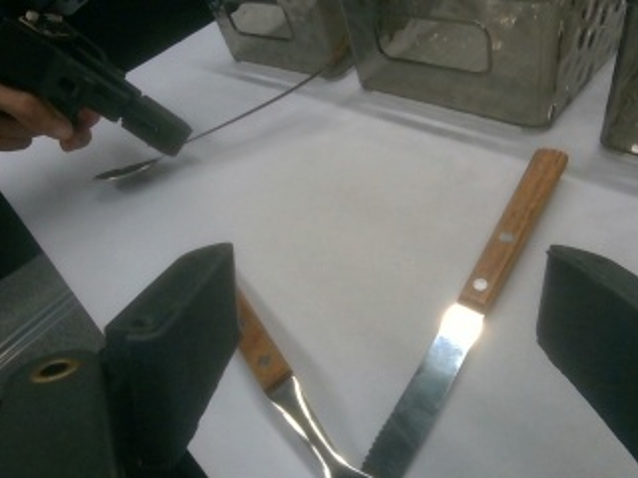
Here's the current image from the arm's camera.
Question: If you had to point to where the handle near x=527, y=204 isn't, would you point left or right of centre?
Answer: left

Question: With the camera turning leftward, would whatever is at the centre of the current view leave the shot earlier or later than the handle?
Answer: later

